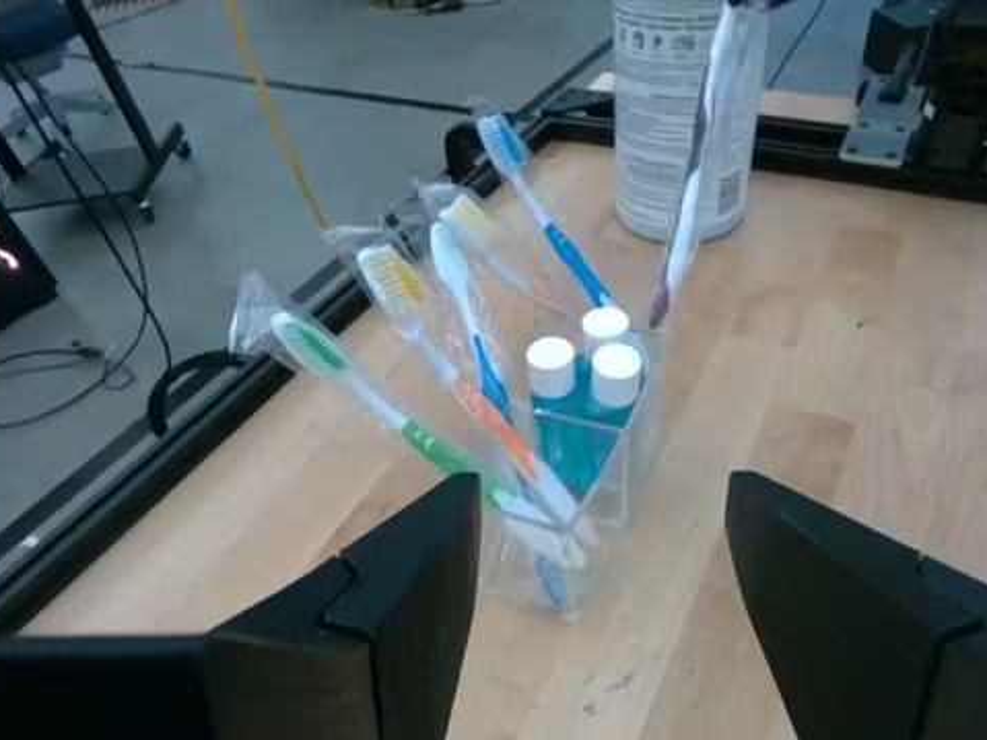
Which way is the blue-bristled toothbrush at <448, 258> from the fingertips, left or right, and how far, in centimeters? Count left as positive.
5.1

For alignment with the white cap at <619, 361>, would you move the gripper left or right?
right

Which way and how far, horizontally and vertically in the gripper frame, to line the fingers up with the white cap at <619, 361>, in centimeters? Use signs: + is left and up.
-2.5, -4.0

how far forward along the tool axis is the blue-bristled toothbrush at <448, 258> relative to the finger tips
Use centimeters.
20.1

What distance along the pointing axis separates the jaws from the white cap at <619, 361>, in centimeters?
18.8

